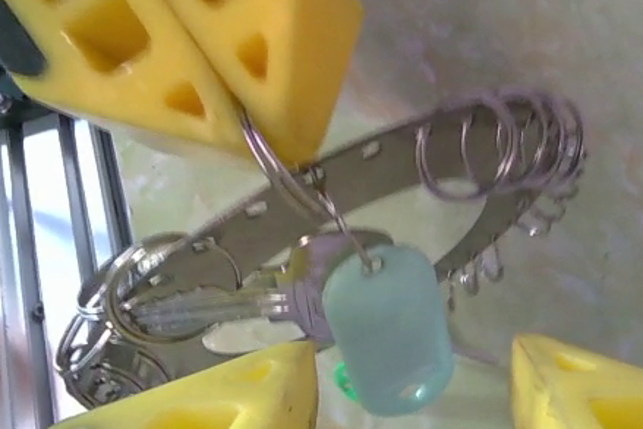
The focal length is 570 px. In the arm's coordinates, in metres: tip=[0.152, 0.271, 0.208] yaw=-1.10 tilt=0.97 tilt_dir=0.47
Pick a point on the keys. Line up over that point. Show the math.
Keys: pixel (371, 325)
Going straight down, the gripper lands at: (413, 382)
Offset right in the image ≈ -0.008 m
Offset up in the image ≈ 0.009 m
Image right, in the arm's axes = (cos(yaw), sin(yaw)) = (cos(-1.10), sin(-1.10)) = (0.454, -0.891)
Image up, in the arm's axes = (-sin(yaw), cos(yaw)) = (0.891, 0.454)
Move = offset right * image right + offset up * image up = -0.008 * (0.454, -0.891) + 0.009 * (0.891, 0.454) = (0.004, 0.011) m
Target = tip + move = (0.152, 0.271) + (0.004, 0.011) = (0.156, 0.282) m
Length of the move = sqrt(0.004^2 + 0.011^2) = 0.012 m
Lined up to begin with (within 0.02 m)? 0.012 < 0.02, so yes
